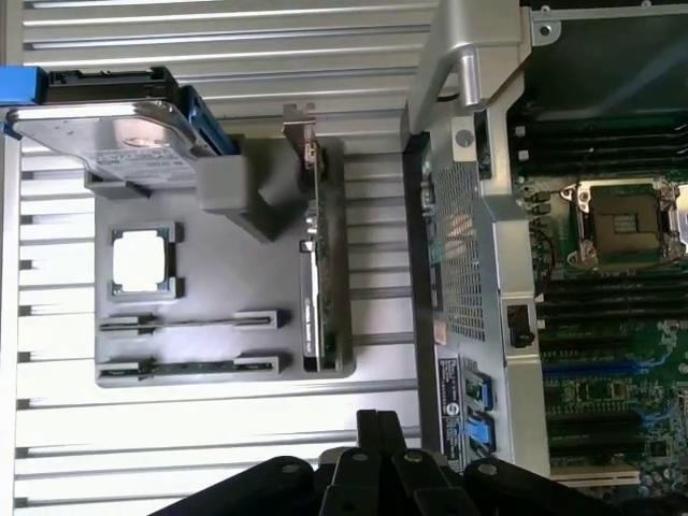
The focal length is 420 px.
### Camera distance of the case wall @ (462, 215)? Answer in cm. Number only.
24.9

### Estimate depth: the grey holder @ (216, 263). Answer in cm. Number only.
36.0

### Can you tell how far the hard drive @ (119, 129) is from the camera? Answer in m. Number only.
0.239

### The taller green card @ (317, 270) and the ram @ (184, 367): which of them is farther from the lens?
ram

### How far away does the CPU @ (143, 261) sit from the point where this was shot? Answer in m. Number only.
0.347

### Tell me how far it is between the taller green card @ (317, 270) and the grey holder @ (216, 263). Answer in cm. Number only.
11.7

